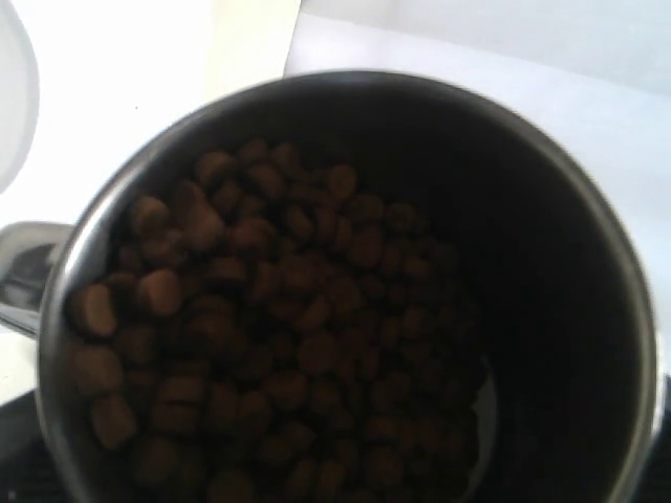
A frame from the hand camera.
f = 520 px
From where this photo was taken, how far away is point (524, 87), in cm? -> Roughly 53.2 centimetres.
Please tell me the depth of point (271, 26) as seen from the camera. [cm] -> The depth is 58.7 centimetres.
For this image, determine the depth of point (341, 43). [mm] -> 601 millimetres.
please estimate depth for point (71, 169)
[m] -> About 0.368 metres from the camera.
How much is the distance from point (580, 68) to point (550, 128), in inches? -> Somewhere around 2.5 inches.
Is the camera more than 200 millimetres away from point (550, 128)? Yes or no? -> Yes
